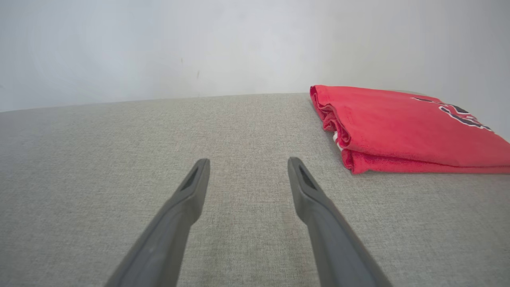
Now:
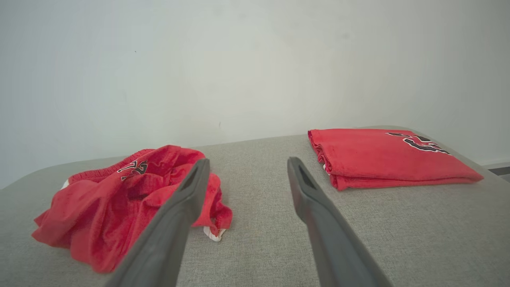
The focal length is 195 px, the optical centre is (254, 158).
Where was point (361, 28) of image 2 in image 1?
out of view
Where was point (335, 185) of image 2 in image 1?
[350, 165]
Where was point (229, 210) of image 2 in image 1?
hidden
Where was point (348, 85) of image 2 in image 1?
[363, 34]
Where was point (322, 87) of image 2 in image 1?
[330, 33]
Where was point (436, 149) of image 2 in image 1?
[480, 124]
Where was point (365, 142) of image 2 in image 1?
[390, 106]
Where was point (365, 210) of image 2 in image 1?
[392, 207]
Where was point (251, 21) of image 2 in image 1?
out of view
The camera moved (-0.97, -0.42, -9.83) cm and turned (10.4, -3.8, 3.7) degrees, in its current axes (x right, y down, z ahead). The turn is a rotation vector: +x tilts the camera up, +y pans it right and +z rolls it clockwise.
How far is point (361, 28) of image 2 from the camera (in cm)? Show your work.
In image 1: out of view, so can't triangulate
Estimated depth ≈ 50.2 cm
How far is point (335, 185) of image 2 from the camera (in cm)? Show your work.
In image 1: (350, 165)
Lens distortion: small
Without the rotation = (350, 165) rotated by (-10.4, 3.8, -3.7) degrees = (370, 195)
Disparity in x = 370 - 335 = 35 px
Pixels from centre = 370 - 254 = 116 px
Depth = (focal length · move right - pixels from centre · move ahead) / disparity = (195 · (-0.97) - 116 · (-9.83)) / 35 = (-189.15 - (-1140.28)) / 35 = 951.13 / 35 = 27.2 cm
